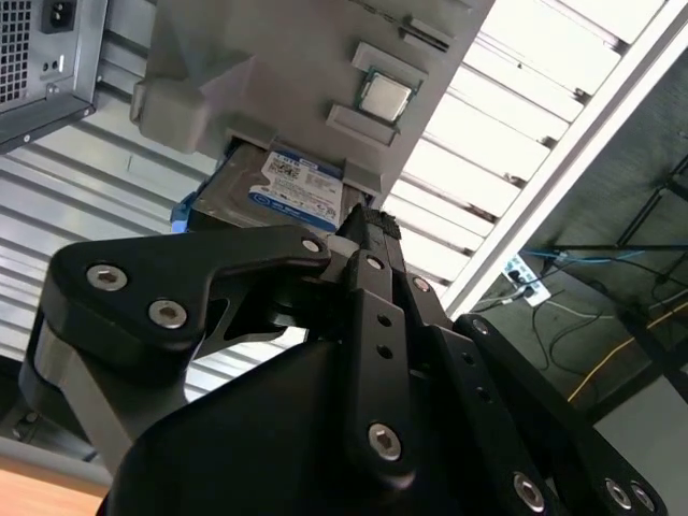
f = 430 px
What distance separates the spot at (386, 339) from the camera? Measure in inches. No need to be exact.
Estimated at 3 in.

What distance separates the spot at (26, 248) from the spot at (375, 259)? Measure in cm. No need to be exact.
approx 45 cm

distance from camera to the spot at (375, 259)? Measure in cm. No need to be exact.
About 13 cm.

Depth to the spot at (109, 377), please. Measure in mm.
That's 68 mm.

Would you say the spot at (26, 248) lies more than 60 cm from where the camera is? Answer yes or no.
no

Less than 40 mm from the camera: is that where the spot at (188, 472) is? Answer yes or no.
no

